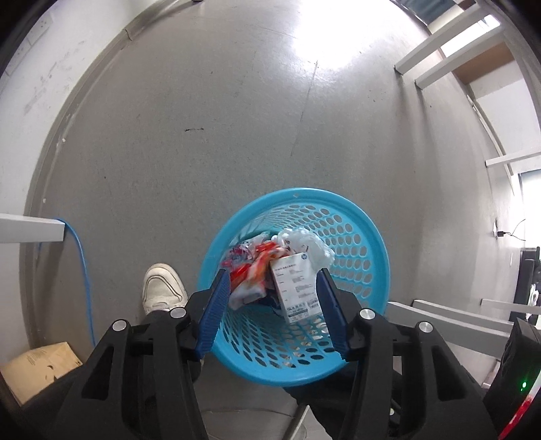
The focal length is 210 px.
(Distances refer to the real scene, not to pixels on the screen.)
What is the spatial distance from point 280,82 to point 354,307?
2.116ft

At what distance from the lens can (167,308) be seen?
1.189ft

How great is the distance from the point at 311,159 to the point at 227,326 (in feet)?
1.471

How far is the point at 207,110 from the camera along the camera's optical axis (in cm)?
47.3

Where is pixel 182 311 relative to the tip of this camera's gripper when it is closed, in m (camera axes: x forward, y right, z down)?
(-0.052, -0.039, 0.003)

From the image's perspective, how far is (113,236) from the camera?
15.76 inches

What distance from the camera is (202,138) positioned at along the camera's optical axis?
1.535 ft

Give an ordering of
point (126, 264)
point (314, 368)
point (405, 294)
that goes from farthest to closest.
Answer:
point (405, 294), point (126, 264), point (314, 368)

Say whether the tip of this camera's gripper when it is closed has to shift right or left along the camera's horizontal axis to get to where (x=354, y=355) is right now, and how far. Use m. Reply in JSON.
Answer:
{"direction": "right", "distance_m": 0.032}

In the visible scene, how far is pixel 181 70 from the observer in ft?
1.494

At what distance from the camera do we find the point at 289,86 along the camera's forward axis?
53.5 cm

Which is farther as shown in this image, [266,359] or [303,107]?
[303,107]

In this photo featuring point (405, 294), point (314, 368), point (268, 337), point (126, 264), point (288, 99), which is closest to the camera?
point (314, 368)

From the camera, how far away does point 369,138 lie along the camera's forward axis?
0.593m

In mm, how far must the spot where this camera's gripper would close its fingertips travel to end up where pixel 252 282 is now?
194

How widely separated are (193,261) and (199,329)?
16.05 inches

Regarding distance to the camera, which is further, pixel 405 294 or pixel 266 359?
pixel 405 294

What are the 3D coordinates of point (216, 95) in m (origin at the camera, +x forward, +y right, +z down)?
(0.481, -0.155, -0.354)

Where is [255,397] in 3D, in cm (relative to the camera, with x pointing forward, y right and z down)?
(45.7, -5.2, 51.2)

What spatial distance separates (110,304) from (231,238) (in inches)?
17.35

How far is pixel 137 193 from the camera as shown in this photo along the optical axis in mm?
422

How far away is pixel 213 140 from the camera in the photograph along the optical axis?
0.475 m

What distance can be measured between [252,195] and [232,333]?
315 mm

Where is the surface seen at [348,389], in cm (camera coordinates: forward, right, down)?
(26.3, 13.3, 28.9)

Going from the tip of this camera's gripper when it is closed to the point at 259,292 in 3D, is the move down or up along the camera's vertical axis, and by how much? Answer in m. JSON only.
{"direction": "down", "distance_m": 0.071}

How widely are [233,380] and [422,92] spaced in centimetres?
148.7
